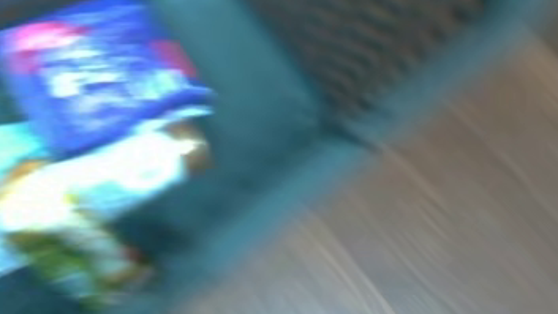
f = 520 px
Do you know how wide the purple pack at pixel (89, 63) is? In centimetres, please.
13.2 centimeters

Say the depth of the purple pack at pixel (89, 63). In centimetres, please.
40.4 centimeters

